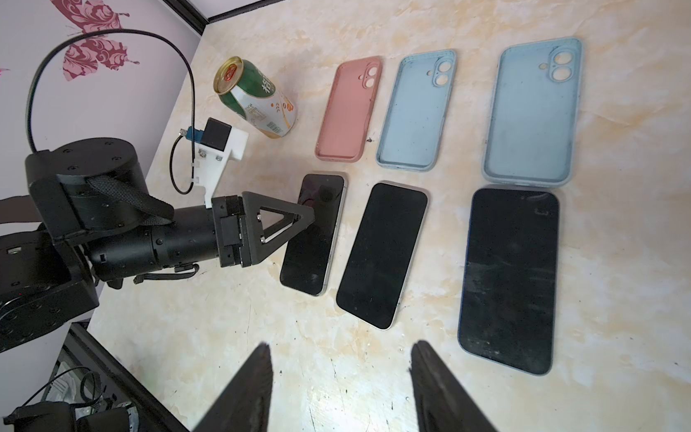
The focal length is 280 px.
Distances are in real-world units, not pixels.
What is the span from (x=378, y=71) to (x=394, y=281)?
27.0 centimetres

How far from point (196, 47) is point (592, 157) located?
88.1 centimetres

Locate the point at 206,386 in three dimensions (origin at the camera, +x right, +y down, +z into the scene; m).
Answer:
(-0.194, 0.221, 0.395)

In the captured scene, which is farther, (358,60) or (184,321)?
(184,321)

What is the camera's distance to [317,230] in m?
0.37

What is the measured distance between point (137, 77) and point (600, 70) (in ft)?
2.76

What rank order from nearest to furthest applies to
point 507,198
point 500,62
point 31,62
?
point 507,198
point 500,62
point 31,62

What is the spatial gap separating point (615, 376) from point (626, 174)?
0.503 ft

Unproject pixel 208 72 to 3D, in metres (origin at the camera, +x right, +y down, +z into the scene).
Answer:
(-0.312, -0.304, 0.613)

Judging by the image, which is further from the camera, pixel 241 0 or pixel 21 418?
pixel 241 0

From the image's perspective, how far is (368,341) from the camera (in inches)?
12.16

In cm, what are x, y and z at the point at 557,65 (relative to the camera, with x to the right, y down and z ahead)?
(22.0, -14.6, 28.4)

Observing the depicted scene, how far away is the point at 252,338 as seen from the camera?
380 mm

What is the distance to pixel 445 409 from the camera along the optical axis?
0.229 ft

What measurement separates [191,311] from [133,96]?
1.675ft

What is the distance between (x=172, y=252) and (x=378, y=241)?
8.46 inches

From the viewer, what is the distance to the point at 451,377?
0.256 ft

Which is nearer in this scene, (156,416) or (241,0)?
(156,416)

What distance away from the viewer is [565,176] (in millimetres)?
258

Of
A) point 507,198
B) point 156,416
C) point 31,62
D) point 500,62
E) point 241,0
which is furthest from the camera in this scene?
point 241,0

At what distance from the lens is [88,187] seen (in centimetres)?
20.8

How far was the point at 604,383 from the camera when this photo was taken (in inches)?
8.67

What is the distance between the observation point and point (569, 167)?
256mm
